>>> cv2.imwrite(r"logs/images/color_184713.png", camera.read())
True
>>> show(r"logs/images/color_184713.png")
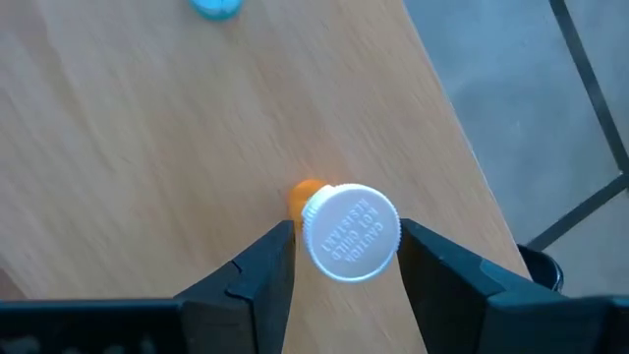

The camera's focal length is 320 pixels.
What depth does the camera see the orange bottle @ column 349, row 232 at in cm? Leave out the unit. 8.7
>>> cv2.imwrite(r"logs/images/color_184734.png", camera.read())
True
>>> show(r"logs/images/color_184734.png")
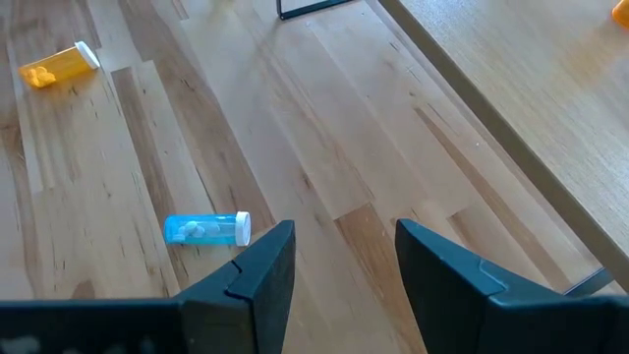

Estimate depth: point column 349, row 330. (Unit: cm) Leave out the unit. 23.5
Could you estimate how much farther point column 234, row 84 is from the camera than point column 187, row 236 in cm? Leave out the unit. 8.5
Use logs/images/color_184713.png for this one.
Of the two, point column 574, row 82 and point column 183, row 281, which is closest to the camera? point column 183, row 281
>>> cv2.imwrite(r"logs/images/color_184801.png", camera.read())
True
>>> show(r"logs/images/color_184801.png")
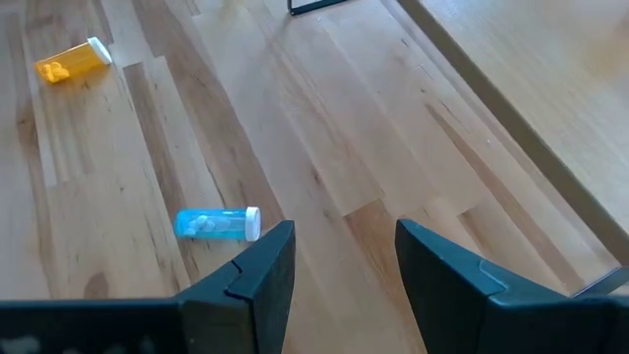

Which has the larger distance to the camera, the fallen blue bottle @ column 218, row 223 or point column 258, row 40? point column 258, row 40
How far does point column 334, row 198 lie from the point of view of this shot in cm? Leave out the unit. 27.9
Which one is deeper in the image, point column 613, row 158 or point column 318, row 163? point column 318, row 163
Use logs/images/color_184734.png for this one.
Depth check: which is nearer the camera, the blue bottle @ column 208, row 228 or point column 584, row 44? point column 584, row 44
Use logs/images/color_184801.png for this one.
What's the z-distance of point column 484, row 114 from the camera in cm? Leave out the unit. 32.7
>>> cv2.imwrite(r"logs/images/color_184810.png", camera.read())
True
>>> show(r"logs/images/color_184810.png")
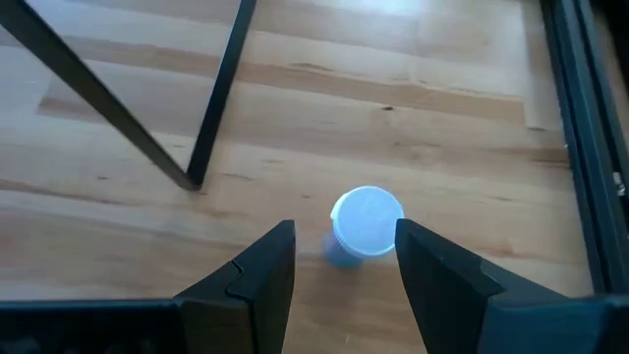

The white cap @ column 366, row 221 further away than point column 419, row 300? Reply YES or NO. YES
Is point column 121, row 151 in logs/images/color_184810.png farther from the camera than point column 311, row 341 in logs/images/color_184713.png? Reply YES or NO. YES
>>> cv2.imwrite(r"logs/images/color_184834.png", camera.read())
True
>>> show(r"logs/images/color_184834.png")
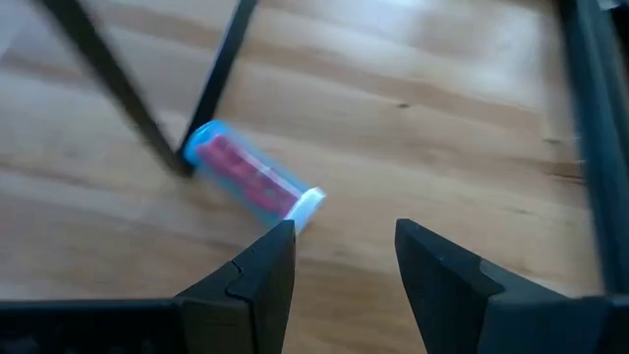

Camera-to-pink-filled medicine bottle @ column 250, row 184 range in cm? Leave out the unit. 13.6
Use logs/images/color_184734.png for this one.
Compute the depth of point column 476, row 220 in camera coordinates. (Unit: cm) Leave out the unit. 28.0
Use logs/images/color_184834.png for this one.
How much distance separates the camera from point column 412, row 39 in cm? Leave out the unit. 20.8
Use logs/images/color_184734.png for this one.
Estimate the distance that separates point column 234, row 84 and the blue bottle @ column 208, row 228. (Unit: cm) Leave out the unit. 16.1
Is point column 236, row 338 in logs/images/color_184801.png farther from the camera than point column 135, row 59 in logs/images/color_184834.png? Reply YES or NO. NO
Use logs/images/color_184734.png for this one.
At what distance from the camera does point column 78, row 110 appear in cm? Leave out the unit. 30.8
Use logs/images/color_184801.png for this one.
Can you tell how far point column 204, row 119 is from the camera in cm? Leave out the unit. 31.0
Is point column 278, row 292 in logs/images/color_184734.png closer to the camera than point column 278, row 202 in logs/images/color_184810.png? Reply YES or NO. YES
